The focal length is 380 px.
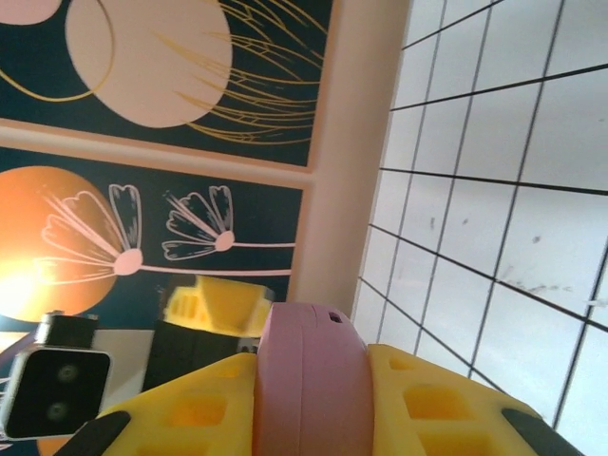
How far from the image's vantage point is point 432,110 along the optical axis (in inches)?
20.63

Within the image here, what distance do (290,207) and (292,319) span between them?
0.626 meters

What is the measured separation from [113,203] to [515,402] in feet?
2.231

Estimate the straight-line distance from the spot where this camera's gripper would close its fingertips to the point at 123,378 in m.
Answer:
0.170

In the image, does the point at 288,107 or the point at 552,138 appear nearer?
the point at 552,138

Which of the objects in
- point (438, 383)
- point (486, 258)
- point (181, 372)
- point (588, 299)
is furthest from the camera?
point (486, 258)

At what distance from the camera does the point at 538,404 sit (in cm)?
32.6

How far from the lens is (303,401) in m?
0.072

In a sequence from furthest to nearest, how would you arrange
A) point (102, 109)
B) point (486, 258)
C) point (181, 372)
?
point (102, 109), point (486, 258), point (181, 372)

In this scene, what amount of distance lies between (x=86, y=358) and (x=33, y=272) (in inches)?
21.56

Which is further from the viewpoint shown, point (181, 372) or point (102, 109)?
point (102, 109)

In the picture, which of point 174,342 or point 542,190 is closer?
point 174,342

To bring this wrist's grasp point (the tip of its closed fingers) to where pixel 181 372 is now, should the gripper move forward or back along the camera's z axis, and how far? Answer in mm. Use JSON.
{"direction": "forward", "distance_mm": 123}

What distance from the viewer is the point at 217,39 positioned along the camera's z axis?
2.079 ft

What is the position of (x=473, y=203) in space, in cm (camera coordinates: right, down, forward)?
(19.5, -3.2, 42.9)

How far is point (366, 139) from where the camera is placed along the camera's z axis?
2.349 ft

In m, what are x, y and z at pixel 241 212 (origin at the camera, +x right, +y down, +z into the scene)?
(-0.115, -0.036, 0.696)

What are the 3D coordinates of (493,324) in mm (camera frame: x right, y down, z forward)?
(195, 95, 383)

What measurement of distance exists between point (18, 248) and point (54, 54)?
1.037 feet

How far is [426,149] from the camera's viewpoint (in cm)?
53.2

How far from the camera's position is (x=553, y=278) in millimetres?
325

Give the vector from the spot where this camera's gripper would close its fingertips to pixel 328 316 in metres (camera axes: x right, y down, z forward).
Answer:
(0.004, -0.013, 0.003)

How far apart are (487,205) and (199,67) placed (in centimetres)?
50.7

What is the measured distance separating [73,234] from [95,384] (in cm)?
52.0

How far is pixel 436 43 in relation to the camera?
53.1cm

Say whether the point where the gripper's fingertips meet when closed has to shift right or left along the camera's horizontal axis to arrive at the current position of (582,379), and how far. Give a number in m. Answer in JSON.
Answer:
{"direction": "right", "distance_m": 0.217}

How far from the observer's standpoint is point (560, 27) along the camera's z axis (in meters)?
0.344
